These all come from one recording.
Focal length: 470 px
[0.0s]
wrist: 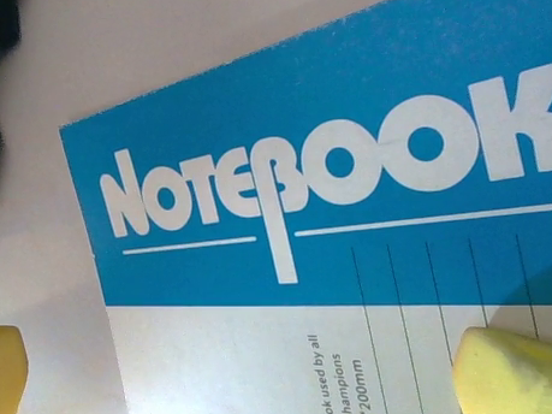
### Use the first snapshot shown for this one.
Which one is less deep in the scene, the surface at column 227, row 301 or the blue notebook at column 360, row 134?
The blue notebook at column 360, row 134.

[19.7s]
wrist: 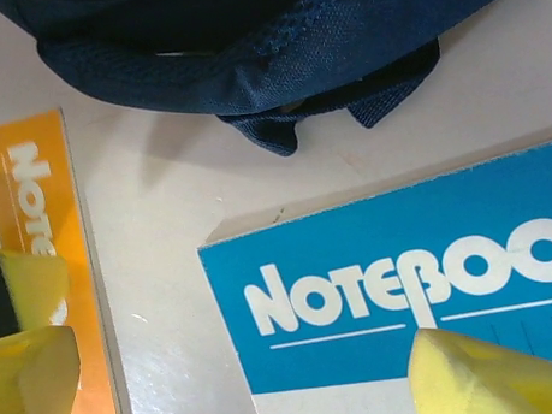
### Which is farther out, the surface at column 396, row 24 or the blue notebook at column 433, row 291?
The blue notebook at column 433, row 291.

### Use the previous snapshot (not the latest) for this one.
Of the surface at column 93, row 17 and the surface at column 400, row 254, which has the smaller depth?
The surface at column 400, row 254.

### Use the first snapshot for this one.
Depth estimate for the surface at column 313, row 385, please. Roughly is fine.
5 in.

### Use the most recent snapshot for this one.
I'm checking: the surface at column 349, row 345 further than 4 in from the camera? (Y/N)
Y.

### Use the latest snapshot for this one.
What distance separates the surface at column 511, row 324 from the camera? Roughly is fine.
6 in.

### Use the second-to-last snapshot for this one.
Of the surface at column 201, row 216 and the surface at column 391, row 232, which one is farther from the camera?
The surface at column 201, row 216.

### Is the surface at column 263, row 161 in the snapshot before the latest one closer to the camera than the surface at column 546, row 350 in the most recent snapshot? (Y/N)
Y.

